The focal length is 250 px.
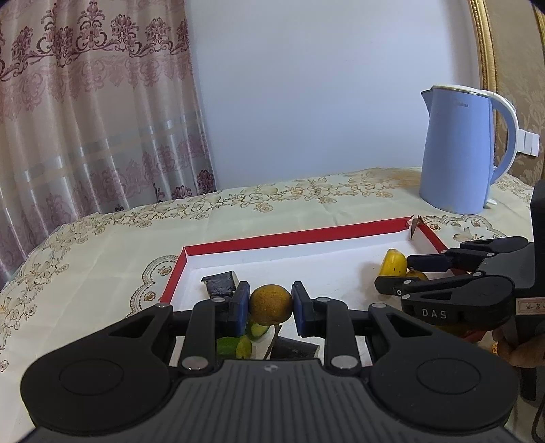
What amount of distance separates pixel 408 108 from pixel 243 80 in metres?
0.72

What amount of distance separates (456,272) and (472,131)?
0.918ft

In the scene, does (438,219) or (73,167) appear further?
(73,167)

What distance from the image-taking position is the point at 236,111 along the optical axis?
3.613 ft

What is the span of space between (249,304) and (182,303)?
6.85 inches

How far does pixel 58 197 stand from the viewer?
595 mm

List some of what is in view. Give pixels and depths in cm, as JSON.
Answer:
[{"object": "small round orange-brown fruit", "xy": [270, 305], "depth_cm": 12.7}, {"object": "red-rimmed white tray", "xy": [289, 234], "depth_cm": 31.9}]

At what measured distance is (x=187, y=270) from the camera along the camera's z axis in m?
0.31

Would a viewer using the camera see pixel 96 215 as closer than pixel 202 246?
No

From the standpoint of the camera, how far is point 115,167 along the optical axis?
774mm

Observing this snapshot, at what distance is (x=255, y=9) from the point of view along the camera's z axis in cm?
81.4

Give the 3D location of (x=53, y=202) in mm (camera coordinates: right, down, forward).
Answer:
(-691, -76, 591)

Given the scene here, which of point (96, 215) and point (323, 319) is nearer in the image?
point (323, 319)

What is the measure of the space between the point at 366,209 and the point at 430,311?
0.30m

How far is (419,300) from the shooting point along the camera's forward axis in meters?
0.15

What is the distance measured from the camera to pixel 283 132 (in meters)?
1.09

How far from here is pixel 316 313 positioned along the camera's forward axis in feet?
0.33

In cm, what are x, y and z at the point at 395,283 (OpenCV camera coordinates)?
(11.4, 5.2, 20.9)
